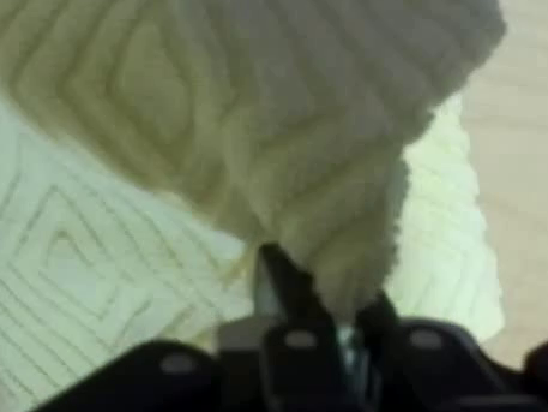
Depth order question: does the surface at (291,136) come after the surface at (347,408) going away from the camera?
A) No
B) Yes
-> B)
What's the distance to the surface at (283,370) from the camera position?
A) 0.122 m
B) 0.072 m
C) 0.207 m
D) 0.351 m
-> A)
Kindly provide the distance between the surface at (266,402) and the surface at (283,370).
-> 0.014 m
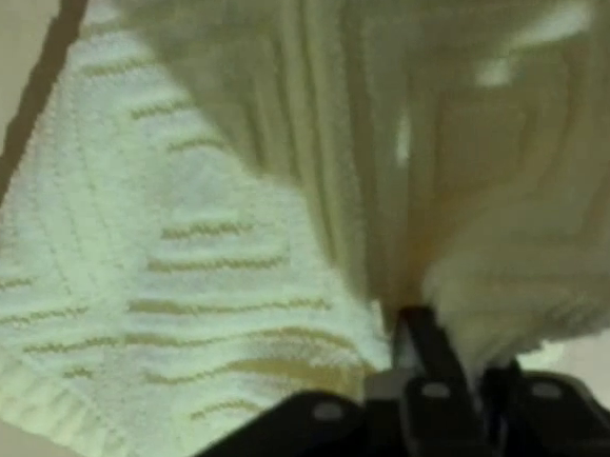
Depth order question: does the surface at (392,285) come after the surface at (572,402) going away from the camera?
A) No
B) Yes
-> B)
What's the distance to the surface at (395,364) from the camera position?
A) 0.345 m
B) 0.161 m
C) 0.739 m
D) 1.584 m
-> B)
Kindly provide the distance between the surface at (77,23) and the surface at (395,364).
A) 0.084 m
B) 0.130 m
C) 0.054 m
-> B)
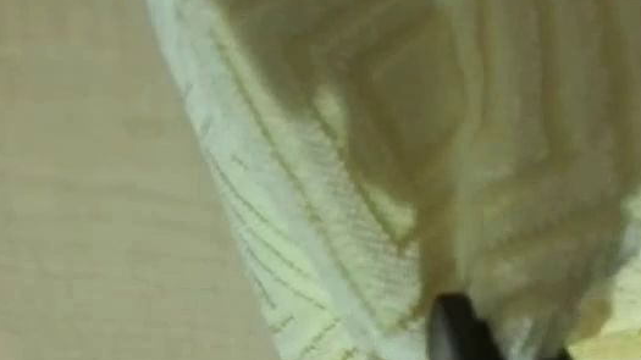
Depth order question: does the surface at (148,101) come after the surface at (134,339) going away from the camera?
A) No
B) Yes
-> A)
What's the distance to the surface at (86,249) from the camera position?
A) 0.512 m
B) 0.294 m
-> B)
Kindly provide the distance between the surface at (199,352) and the surface at (134,339).
A) 0.050 m
B) 0.023 m
-> B)
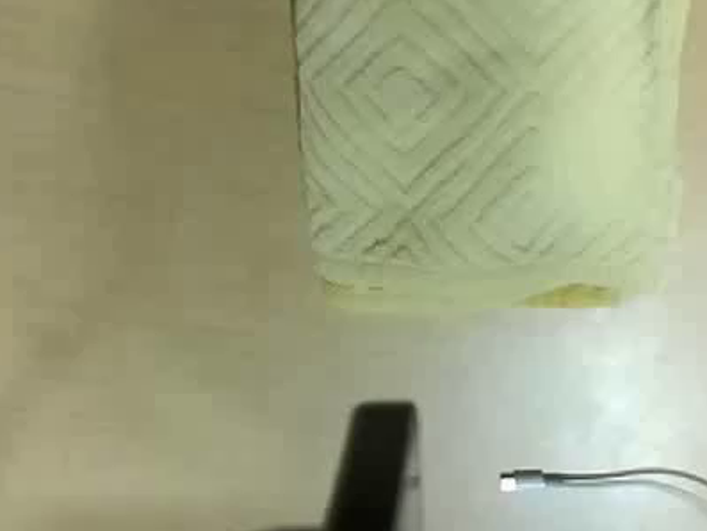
What's the distance to the surface at (219,505) from the camera position?
A) 0.672 m
B) 1.401 m
C) 0.322 m
-> A)
Kindly provide the distance between the surface at (287,462) and the surface at (219,505).
A) 0.011 m
B) 0.044 m
C) 0.022 m
-> B)
